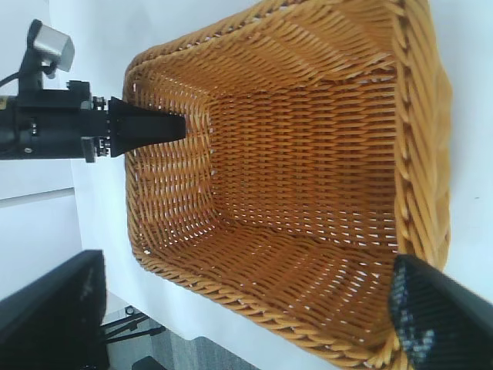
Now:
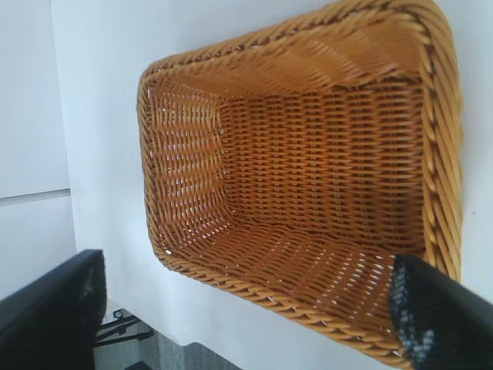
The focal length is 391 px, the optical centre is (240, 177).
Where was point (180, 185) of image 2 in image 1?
[164, 184]
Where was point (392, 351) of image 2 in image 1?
[362, 361]
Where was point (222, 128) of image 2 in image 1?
[211, 126]
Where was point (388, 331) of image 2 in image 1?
[361, 340]
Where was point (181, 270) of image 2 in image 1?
[156, 271]
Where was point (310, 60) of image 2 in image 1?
[290, 47]
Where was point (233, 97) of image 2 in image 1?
[222, 94]
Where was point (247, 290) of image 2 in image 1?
[218, 292]
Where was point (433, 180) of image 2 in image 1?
[406, 168]
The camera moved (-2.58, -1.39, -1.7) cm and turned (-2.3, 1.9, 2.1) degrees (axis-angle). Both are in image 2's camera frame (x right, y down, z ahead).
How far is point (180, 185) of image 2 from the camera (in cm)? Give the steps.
Match in image 1: (164, 184)
Lens distortion: small
Without the rotation = (164, 184) rotated by (2.3, -1.9, -2.1) degrees = (150, 171)
Shift in x = 150 - 180 = -30 px
Pixels from centre = 150 - 240 = -90 px
Depth = (focal length * move right - pixels from centre * move ahead) / shift = (391 * (-2.58) - (-90) * (-1.7)) / (-30) = (-1008.78 - 153) / (-30) = -1161.78 / (-30) = 38.7 cm
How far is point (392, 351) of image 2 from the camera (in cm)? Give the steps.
Match in image 1: (362, 361)
Lens distortion: small
Without the rotation = (362, 361) rotated by (2.3, -1.9, -2.1) degrees = (352, 336)
Shift in x = 352 - 392 = -40 px
Pixels from centre = 352 - 240 = 112 px
Depth = (focal length * move right - pixels from centre * move ahead) / shift = (391 * (-2.58) - 112 * (-1.7)) / (-40) = (-1008.78 - (-190.4)) / (-40) = -818.38 / (-40) = 20.5 cm
